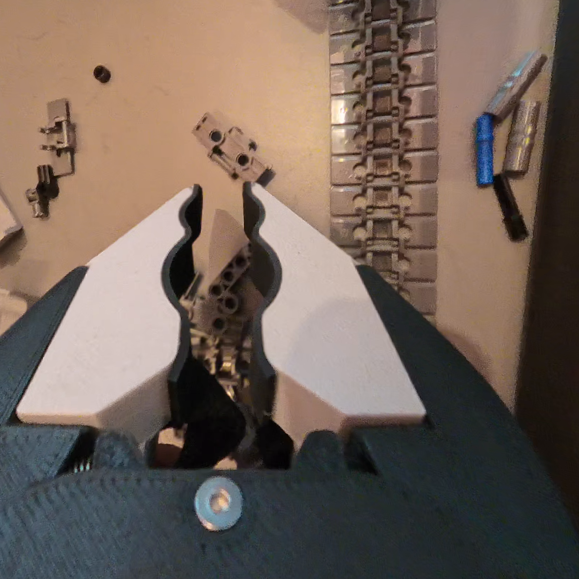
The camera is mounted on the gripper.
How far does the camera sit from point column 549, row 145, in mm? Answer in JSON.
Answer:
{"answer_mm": 144}
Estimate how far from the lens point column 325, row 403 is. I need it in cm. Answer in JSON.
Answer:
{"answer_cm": 7.0}
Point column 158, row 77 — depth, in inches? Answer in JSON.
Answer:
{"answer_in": 6.4}
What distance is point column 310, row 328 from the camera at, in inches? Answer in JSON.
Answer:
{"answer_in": 3.2}
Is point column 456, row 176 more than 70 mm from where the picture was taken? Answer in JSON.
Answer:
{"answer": true}
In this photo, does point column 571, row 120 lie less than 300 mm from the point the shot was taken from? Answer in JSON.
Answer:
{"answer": true}
